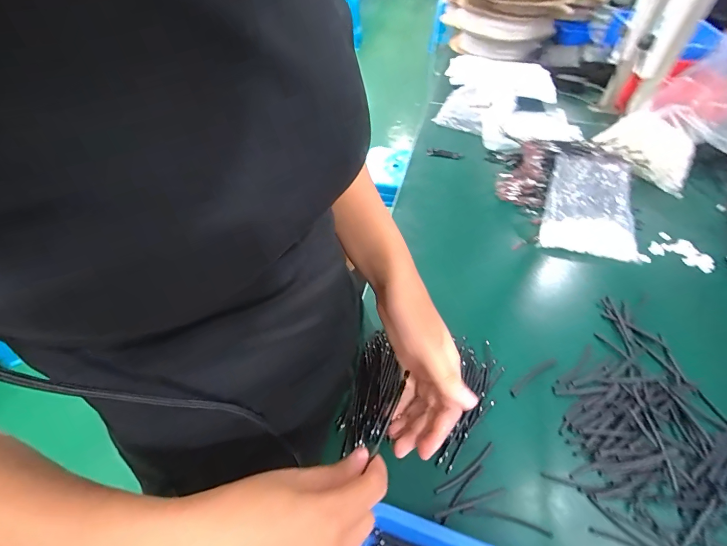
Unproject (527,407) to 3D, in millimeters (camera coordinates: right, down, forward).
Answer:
(261, 214, 562)

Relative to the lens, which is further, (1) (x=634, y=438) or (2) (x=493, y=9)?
(2) (x=493, y=9)

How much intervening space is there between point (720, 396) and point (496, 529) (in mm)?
689

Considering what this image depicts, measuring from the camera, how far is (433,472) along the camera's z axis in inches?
19.62

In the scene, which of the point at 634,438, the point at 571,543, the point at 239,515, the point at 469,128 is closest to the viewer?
the point at 239,515

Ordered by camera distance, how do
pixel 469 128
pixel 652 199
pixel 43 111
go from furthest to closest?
pixel 469 128, pixel 652 199, pixel 43 111

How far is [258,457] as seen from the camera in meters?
0.32

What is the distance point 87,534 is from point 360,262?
27.0cm

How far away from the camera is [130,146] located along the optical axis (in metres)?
0.15

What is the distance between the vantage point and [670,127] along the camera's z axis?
3.023 ft

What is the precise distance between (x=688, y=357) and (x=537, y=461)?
1.943 feet

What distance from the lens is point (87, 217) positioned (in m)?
0.15

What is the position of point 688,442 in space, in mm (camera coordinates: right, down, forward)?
(471, 246, 513)

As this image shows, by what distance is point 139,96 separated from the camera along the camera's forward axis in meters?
0.14

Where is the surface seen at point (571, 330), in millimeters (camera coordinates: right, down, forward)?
(396, 109, 674)

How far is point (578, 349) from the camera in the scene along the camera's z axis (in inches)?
25.08

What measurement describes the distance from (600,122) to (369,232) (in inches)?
49.86

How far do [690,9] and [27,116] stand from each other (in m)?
1.30

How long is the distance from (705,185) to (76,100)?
4.448 feet

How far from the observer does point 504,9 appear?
1.57 metres

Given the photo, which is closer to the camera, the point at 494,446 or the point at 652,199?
the point at 494,446

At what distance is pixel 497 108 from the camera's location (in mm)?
1191

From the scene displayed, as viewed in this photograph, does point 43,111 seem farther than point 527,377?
No
